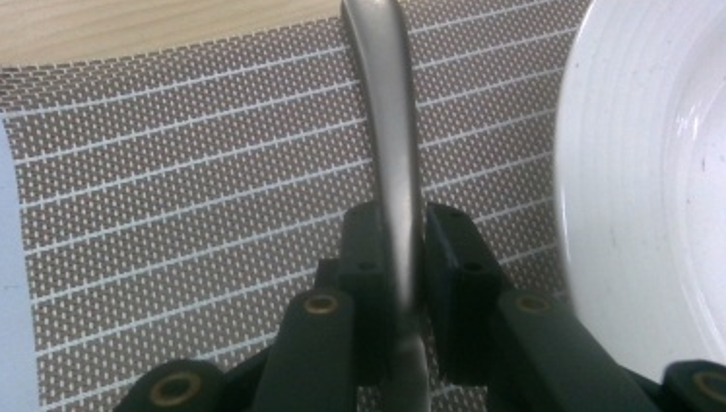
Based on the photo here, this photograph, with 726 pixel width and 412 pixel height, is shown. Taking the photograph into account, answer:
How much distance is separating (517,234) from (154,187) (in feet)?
0.325

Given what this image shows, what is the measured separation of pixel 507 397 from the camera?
2.62 inches

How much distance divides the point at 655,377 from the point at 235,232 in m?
0.097

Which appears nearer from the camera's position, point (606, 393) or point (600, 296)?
point (606, 393)

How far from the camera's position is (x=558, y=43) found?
134mm

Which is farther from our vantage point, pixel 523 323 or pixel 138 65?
pixel 138 65

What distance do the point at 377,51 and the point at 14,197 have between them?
10.3 cm

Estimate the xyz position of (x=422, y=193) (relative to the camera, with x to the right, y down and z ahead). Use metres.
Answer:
(0.014, -0.003, 0.102)

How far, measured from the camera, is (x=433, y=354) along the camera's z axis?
0.088 m

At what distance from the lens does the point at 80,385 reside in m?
0.098

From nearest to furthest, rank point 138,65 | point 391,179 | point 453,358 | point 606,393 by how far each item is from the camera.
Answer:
1. point 606,393
2. point 453,358
3. point 391,179
4. point 138,65

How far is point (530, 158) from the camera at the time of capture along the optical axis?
4.84 inches

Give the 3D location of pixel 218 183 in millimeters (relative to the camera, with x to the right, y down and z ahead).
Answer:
(-39, -6, 114)

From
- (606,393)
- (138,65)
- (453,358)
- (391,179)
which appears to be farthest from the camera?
(138,65)

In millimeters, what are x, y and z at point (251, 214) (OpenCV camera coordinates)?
(-30, 2, 112)

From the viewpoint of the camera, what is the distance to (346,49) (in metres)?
0.118

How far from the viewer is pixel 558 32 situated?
0.135m

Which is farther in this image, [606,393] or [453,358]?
[453,358]

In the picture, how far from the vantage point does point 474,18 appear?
0.134m

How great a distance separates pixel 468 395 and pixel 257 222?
0.216 ft

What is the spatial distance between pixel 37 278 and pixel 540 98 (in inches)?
5.78

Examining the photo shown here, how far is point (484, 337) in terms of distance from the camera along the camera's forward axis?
7.4 cm

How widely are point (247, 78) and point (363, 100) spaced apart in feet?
0.120
